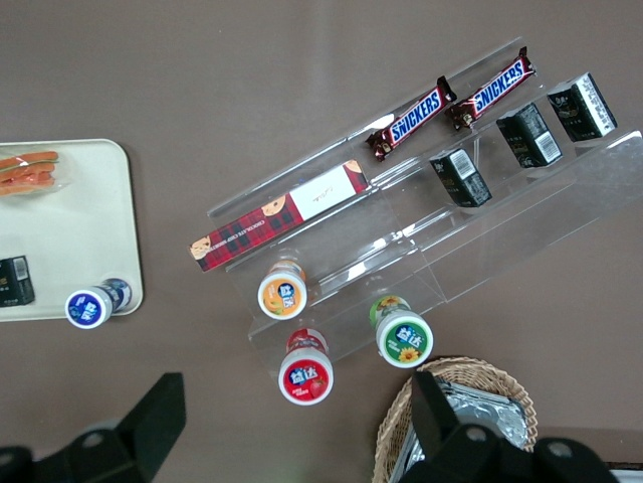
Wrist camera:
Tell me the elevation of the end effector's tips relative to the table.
44.7 cm.
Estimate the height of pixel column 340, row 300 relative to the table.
14.5 cm.
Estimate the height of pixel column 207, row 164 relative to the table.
0.0 cm.
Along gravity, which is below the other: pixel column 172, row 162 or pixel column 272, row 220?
Pixel column 172, row 162.
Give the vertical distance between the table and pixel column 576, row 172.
14.4 cm.
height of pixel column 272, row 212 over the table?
11.2 cm.
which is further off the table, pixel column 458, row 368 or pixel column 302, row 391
Pixel column 302, row 391.
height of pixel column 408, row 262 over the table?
14.5 cm.
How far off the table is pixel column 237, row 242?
11.2 cm.
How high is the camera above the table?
59.4 cm.
